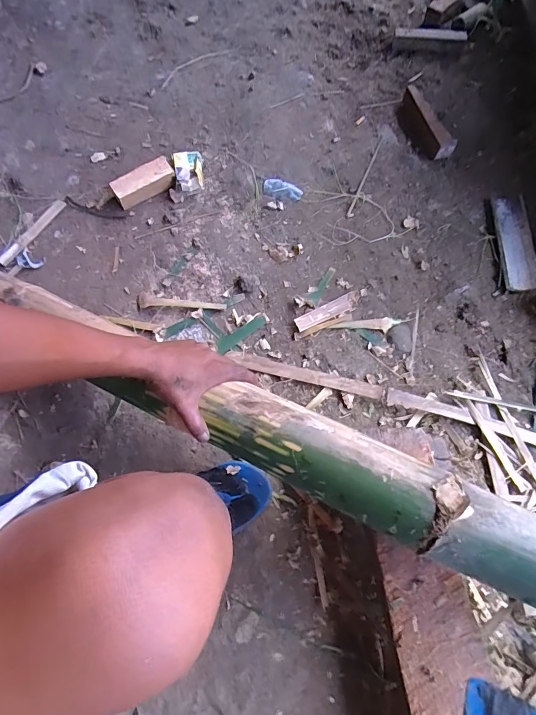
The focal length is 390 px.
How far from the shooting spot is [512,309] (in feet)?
2.533

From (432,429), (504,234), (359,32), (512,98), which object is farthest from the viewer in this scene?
(359,32)

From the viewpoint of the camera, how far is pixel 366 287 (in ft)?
2.594

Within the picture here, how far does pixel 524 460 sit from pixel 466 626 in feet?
1.003

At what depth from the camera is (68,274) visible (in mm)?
760

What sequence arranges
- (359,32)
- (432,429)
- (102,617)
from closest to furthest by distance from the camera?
(102,617)
(432,429)
(359,32)

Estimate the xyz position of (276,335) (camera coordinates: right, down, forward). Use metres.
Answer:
(0.015, -0.041, 0.738)

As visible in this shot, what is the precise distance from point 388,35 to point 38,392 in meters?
1.353

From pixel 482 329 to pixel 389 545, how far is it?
472 mm

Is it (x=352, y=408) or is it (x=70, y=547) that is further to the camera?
(x=352, y=408)

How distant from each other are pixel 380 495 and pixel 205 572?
27.6 centimetres

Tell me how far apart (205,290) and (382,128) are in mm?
646

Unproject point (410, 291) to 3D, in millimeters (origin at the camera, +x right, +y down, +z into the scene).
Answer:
(290, -134, 786)

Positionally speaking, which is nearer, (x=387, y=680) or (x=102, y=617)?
(x=102, y=617)

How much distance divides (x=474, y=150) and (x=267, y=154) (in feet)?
1.727

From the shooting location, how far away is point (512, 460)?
648 millimetres

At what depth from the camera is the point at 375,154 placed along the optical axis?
0.932m

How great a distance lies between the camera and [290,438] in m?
0.460

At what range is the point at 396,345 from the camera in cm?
72.9

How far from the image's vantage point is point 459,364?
724mm

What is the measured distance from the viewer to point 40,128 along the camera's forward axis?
858 mm

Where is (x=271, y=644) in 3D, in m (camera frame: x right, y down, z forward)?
(0.005, 0.400, 0.540)
